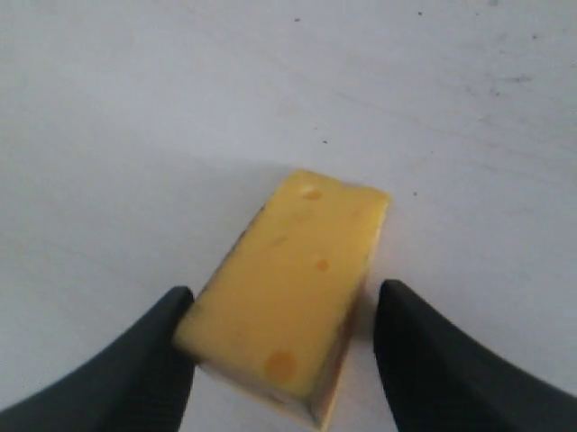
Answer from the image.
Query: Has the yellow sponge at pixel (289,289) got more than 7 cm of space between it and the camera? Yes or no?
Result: Yes
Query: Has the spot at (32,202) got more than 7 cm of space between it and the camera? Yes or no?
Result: Yes
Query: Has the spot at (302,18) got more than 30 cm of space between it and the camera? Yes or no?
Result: No
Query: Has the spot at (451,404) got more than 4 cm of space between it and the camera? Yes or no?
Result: Yes
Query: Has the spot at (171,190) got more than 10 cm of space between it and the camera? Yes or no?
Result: Yes
